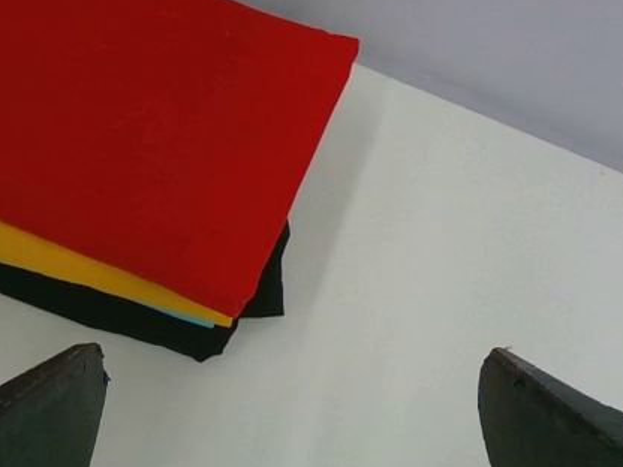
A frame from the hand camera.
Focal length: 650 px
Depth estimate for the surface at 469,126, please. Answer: That's 56.9 cm.
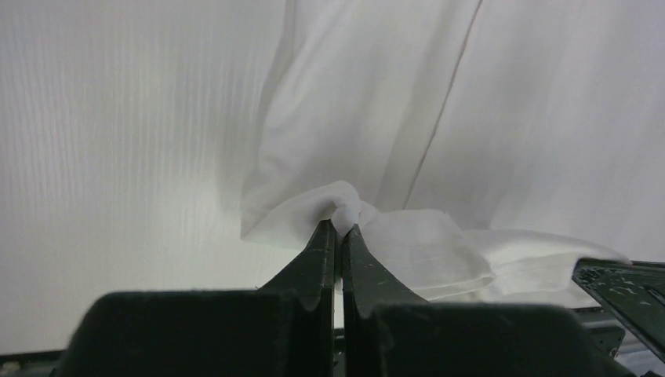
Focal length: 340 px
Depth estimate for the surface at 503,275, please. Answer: That's 21.2 cm.
